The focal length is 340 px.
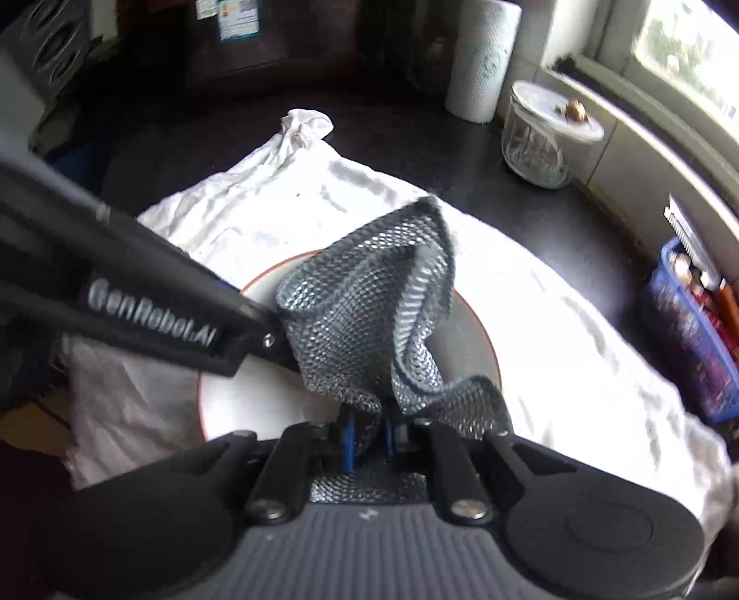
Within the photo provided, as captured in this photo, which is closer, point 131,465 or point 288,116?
point 131,465

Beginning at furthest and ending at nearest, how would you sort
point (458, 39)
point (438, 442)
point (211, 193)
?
point (458, 39)
point (211, 193)
point (438, 442)

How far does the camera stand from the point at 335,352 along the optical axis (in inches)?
4.78

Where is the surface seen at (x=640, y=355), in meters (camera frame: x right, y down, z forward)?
(0.209, 0.023, 0.204)

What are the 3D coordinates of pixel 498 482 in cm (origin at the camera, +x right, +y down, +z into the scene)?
(3.0, 3.6, 7.0)

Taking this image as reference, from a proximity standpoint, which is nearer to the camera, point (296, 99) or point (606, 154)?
point (606, 154)

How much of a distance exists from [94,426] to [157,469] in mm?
159

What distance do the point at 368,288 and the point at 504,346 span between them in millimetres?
120

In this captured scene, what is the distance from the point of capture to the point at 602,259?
0.256 meters

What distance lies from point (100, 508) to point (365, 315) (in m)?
0.098

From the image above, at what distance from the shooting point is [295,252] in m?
0.232

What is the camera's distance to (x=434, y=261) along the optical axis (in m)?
0.115

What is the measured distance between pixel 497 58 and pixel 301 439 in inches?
17.11

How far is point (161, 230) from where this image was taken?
232 millimetres

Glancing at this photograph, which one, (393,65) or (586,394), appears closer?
(586,394)

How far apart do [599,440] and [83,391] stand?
1.093 feet

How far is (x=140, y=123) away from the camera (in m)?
0.356

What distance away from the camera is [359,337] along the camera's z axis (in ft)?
0.392

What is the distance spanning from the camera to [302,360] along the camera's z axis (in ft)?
0.398

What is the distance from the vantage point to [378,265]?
0.118m

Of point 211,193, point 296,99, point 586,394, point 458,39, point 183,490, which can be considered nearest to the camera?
point 183,490

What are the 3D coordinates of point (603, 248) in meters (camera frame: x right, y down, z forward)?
(0.221, -0.073, 0.264)

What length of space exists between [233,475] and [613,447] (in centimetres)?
21.3
